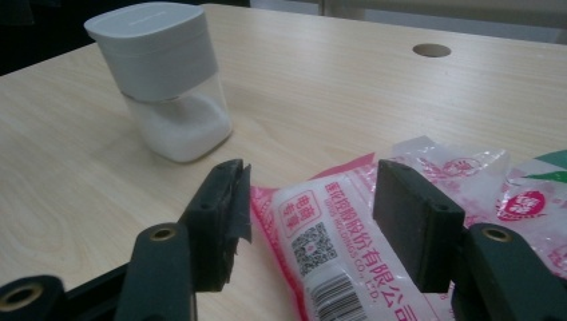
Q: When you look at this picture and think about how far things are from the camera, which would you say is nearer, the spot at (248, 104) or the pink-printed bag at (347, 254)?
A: The pink-printed bag at (347, 254).
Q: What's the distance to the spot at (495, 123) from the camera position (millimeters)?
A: 272 millimeters.
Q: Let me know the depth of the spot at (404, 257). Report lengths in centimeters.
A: 8.1 centimeters.
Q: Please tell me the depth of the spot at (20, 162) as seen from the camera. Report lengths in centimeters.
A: 29.1 centimeters.
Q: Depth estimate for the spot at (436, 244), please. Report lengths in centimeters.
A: 6.9 centimeters.
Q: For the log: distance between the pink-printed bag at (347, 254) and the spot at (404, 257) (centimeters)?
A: 5.3 centimeters.
